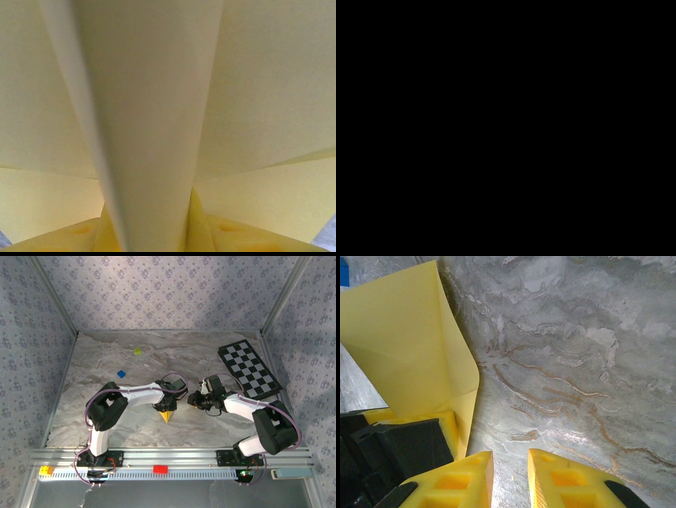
Tell me the sideways distance I'd have to cover to line up with the central keel at (145, 131).
0.2 centimetres to the left.

Up or down relative to the camera picture to get the arm pointing at the central keel at (145, 131)?
Up.

